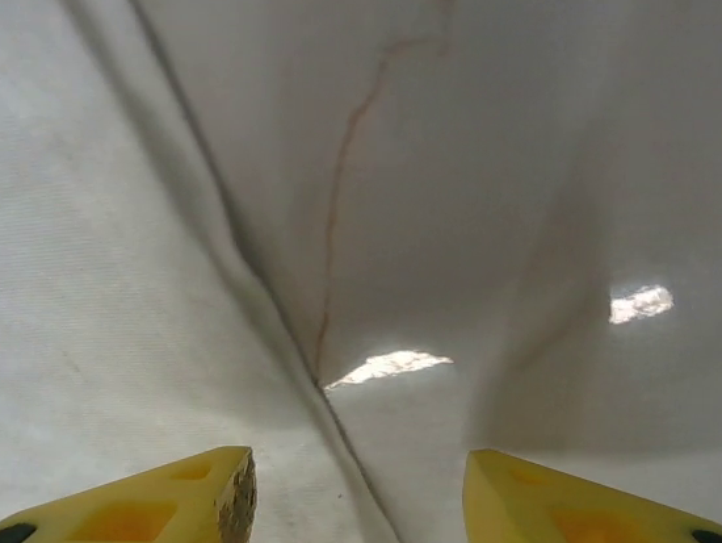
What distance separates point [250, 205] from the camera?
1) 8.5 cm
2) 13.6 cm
1)
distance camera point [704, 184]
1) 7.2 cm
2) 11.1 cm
1)
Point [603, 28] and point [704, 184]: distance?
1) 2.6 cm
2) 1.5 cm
1)
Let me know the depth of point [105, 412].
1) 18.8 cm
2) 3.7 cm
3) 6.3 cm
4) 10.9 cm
4)
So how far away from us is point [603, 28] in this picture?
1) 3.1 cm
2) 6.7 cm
2)
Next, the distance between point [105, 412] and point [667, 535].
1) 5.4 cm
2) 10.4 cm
2)
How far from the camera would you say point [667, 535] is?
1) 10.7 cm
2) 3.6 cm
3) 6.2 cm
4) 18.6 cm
3)
